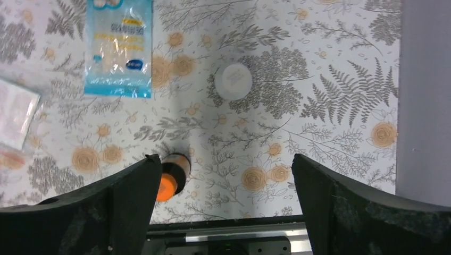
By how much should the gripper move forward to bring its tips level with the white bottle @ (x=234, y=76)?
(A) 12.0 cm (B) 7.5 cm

A

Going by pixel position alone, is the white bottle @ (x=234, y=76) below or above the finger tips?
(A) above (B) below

A

